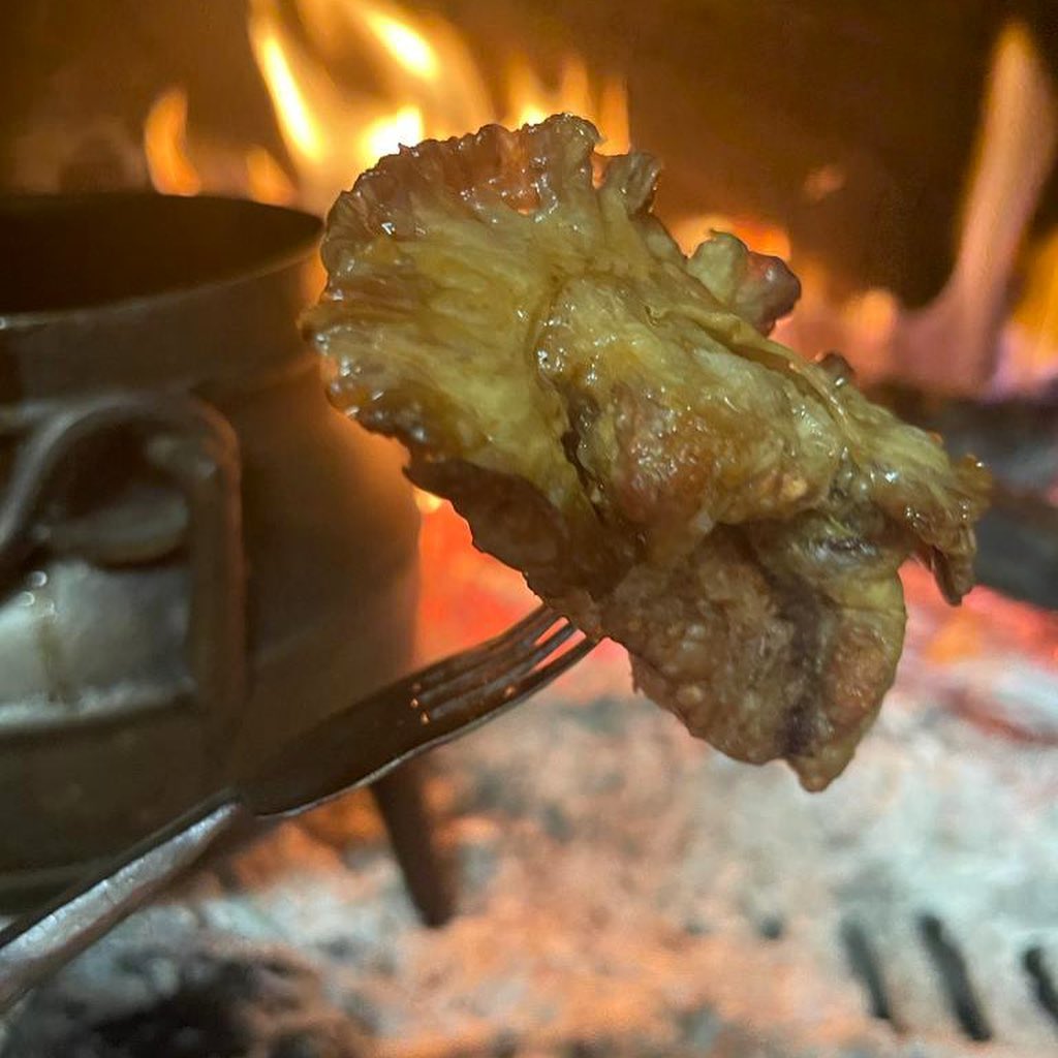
Distance (the pot leg at <415, 841>, the spot at pixel <290, 459>) = 14.6 centimeters
the pot leg z-depth = 64.5 centimeters
depth separation the spot at pixel <176, 633> to the spot at pixel <990, 268> = 31.2 centimeters
